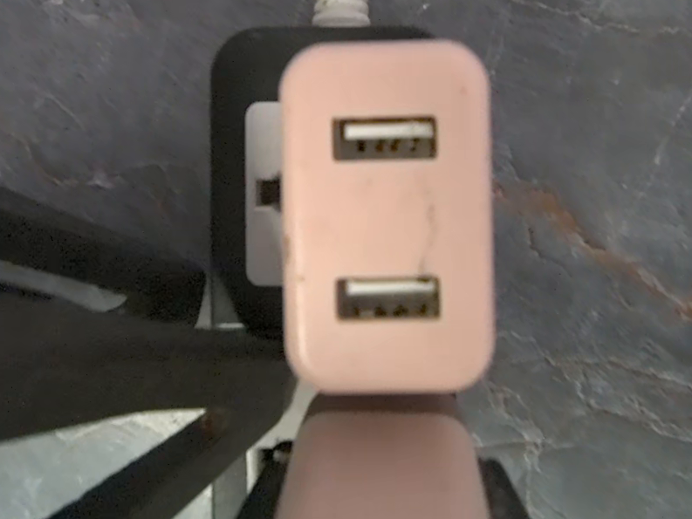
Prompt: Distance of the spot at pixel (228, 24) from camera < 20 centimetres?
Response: yep

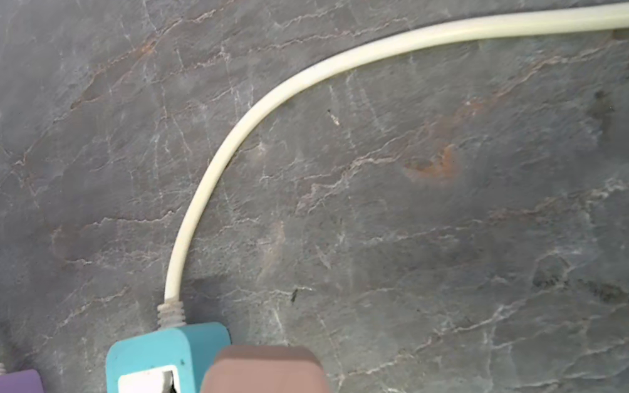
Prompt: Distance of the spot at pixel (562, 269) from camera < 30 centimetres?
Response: yep

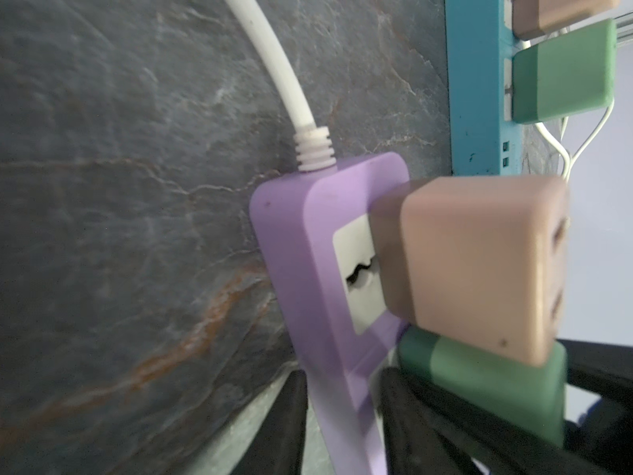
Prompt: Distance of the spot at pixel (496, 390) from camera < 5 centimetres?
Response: nope

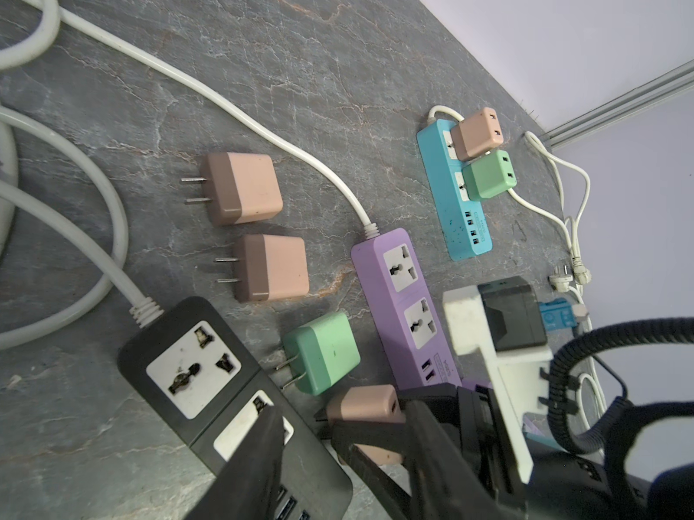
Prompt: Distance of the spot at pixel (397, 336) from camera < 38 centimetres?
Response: yep

